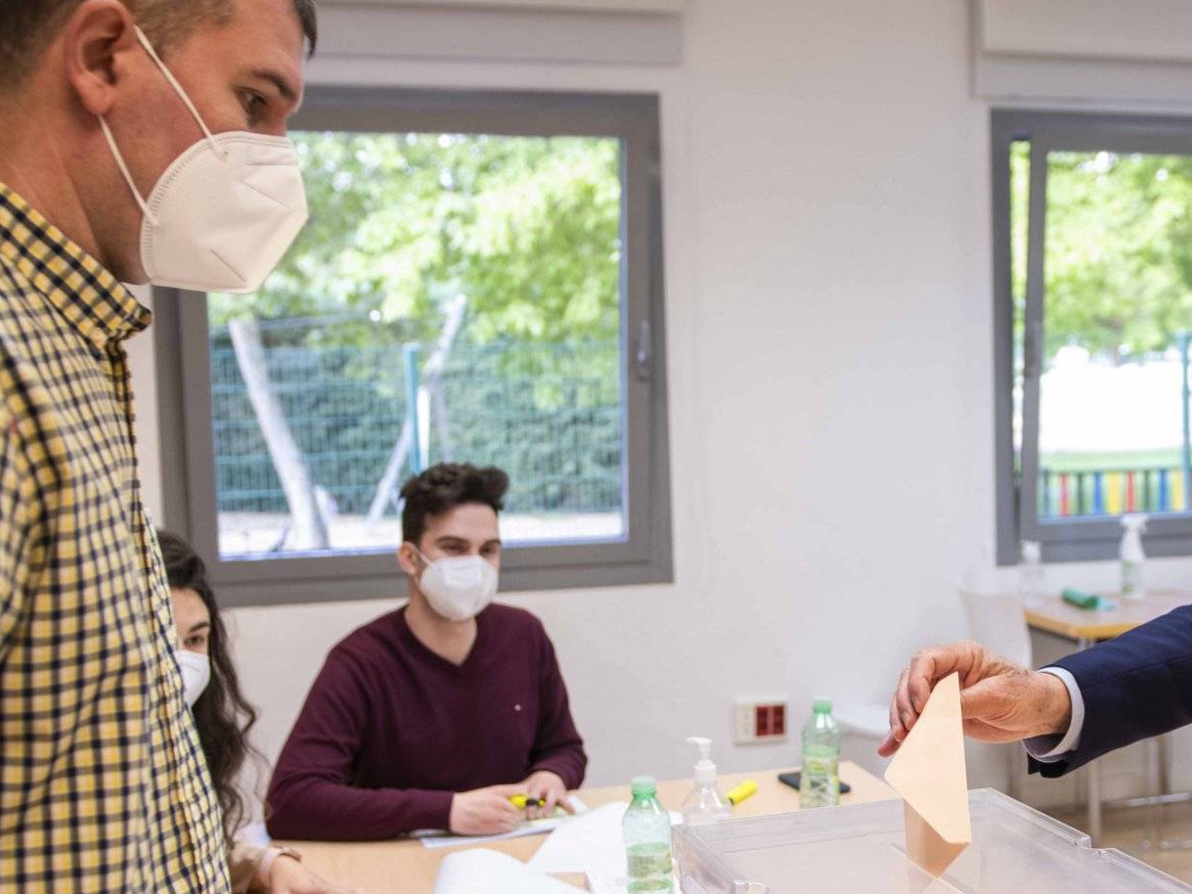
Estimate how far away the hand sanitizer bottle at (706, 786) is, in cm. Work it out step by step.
Edge pixels: (706, 737), (706, 824)
Physical span ~ 13.6 cm
Apparent span = 824 - 737 = 87 px
Focal length ~ 1510 px
Distance = focal length * physical span / apparent span = 1510 * 13.6 / 87 = 236.0 cm
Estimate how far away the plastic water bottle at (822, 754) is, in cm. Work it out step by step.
Edge pixels: (820, 699), (819, 806)
Physical span ~ 17.7 cm
Apparent span = sqrt((820 - 819)**2 + (806 - 699)**2) = 107 px
Distance = focal length * physical span / apparent span = 1510 * 17.7 / 107 = 249.8 cm
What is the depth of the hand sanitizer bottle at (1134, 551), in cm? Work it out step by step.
Edge pixels: (1133, 513), (1131, 599)
Physical span ~ 29.5 cm
Apparent span = sqrt((1133 - 1131)**2 + (599 - 513)**2) = 86 px
Distance = focal length * physical span / apparent span = 1510 * 29.5 / 86 = 518.0 cm
